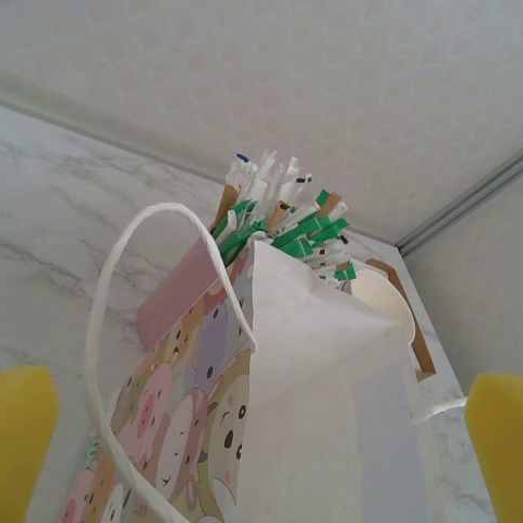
Aligning the fingers with the bag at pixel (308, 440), as seen in the wrist camera, takes a vertical move of 0.17 metres down.
The remaining forward travel before the fingers are even with the bag is 0.12 metres.
To be in line with the bag, the fingertips should slide 0.03 metres right.
